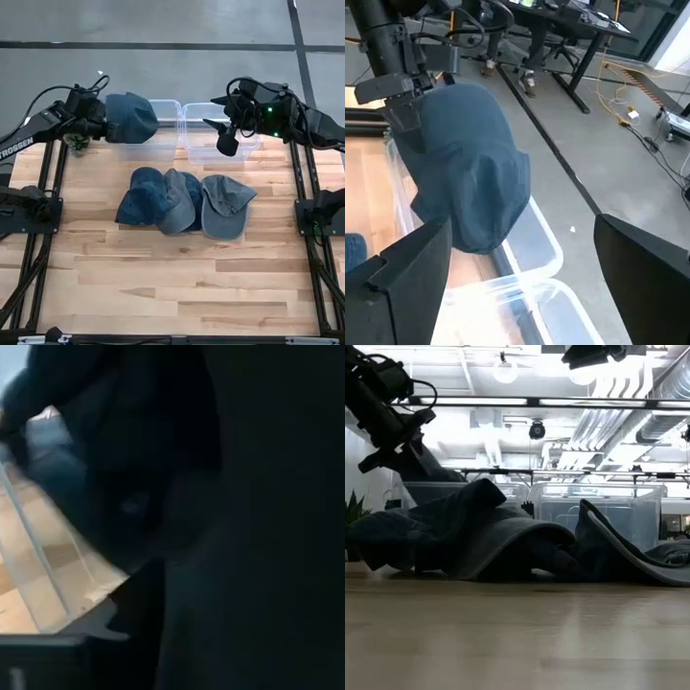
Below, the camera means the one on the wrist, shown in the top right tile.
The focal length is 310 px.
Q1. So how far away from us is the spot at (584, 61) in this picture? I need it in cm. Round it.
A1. Measured from the camera, the spot at (584, 61) is 310 centimetres away.

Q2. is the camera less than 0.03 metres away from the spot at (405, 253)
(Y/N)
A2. N.

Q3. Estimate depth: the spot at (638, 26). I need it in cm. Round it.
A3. From the lens, the spot at (638, 26) is about 468 centimetres away.

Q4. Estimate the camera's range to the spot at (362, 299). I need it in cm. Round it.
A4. The spot at (362, 299) is at a depth of 5 centimetres.

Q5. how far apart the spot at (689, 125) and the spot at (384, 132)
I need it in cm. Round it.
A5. A string stretched from the spot at (689, 125) to the spot at (384, 132) would measure 352 centimetres.

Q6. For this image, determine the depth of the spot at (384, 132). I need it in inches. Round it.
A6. The range from the camera to the spot at (384, 132) is 25 inches.

